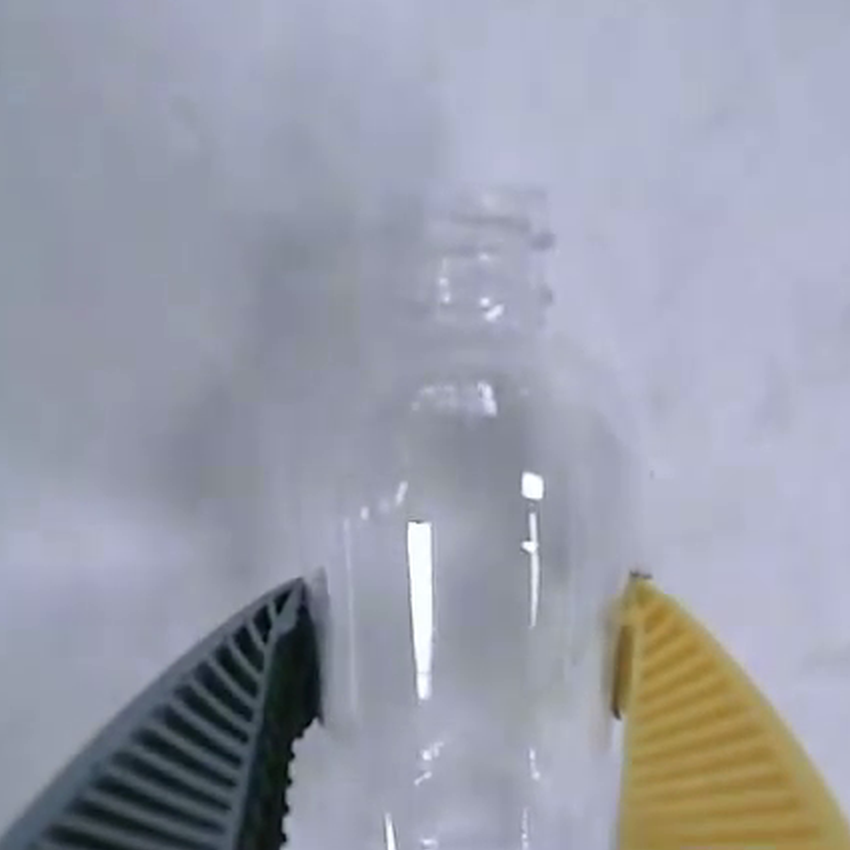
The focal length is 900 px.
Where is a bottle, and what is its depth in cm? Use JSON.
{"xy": [485, 507], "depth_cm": 12.8}
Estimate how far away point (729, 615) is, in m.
0.14
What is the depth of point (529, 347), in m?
0.13
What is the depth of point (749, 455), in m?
0.13
